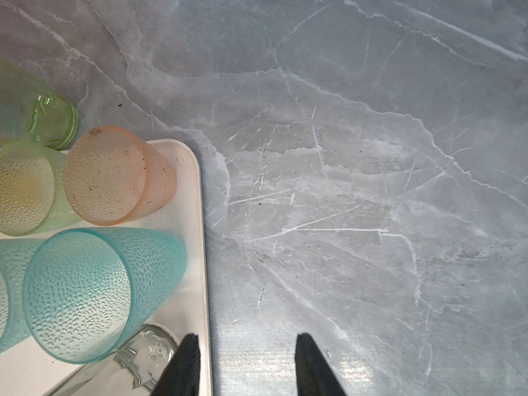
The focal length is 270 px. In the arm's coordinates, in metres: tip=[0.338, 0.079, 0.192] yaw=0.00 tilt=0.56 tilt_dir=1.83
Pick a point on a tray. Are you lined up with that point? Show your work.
Tray: at (11, 381)
Where the gripper would land: (277, 259)
Offset right in the picture ≈ -0.295 m
Offset up in the picture ≈ -0.131 m
Picture right, in the arm's axes = (cos(yaw), sin(yaw)) = (cos(0.00), sin(0.00)) = (1.000, 0.000)
Picture up, in the arm's axes = (-sin(yaw), cos(yaw)) = (0.000, 1.000)
Move = offset right × picture right + offset up × picture up = -0.295 × (1.000, 0.000) + (-0.131) × (0.000, 1.000) = (-0.295, -0.131) m
New position = tip + move = (0.338, 0.079) + (-0.295, -0.131) = (0.043, -0.052) m
Distance to move = √((-0.295)² + (-0.131)²) = 0.323 m
Lined up (within 0.02 m)? 0.323 ≥ 0.02, so no
